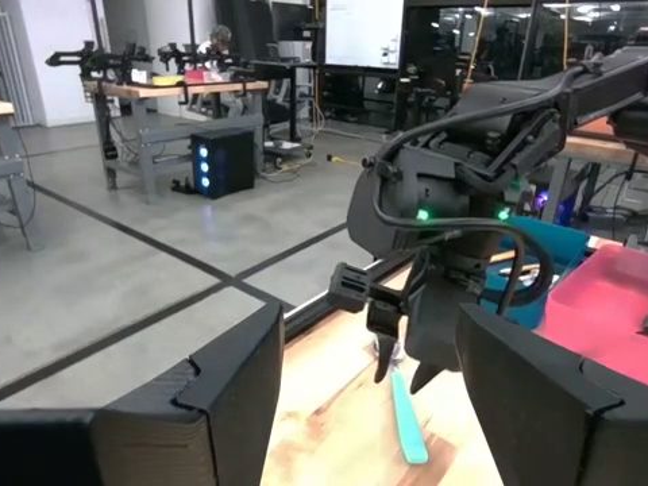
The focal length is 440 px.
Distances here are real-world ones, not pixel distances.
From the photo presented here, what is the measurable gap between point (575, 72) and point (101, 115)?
381.0 cm

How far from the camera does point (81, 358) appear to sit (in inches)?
68.28

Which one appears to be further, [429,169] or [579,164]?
[579,164]

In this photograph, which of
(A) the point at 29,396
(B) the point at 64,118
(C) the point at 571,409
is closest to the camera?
(C) the point at 571,409

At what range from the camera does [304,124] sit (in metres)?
5.47

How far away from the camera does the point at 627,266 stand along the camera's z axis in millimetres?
658

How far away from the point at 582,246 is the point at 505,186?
0.49 m

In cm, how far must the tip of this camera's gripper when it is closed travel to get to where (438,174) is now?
20.0

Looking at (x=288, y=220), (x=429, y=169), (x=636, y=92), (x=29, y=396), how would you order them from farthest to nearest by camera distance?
(x=288, y=220) → (x=29, y=396) → (x=636, y=92) → (x=429, y=169)

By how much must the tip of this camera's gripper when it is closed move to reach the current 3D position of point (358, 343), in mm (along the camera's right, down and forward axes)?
(30, 100, 413)

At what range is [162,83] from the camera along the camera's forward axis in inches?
127.48

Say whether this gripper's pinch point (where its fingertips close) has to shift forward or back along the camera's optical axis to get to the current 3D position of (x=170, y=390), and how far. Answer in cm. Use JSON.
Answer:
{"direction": "back", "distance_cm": 4.6}

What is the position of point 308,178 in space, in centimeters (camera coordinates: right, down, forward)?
(-14.0, -58.5, 400.8)

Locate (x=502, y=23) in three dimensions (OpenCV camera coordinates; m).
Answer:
(1.690, -2.071, 4.090)

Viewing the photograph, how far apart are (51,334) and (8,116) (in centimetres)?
123.9

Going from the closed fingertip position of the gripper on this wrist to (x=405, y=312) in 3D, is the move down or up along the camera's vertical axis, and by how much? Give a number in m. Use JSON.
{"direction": "down", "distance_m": 0.036}

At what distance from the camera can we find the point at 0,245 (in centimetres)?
265.3

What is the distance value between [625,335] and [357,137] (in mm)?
5294

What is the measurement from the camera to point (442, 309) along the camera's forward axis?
317 millimetres

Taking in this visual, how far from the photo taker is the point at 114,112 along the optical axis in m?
3.61

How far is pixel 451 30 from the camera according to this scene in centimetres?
437.8

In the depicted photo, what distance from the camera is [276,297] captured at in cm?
216.4

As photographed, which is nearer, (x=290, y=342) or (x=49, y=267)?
(x=290, y=342)

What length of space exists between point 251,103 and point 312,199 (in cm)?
101.7

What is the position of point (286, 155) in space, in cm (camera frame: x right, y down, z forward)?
(-37.3, -87.9, 443.6)

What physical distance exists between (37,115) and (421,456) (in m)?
6.56

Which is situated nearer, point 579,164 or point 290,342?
point 290,342
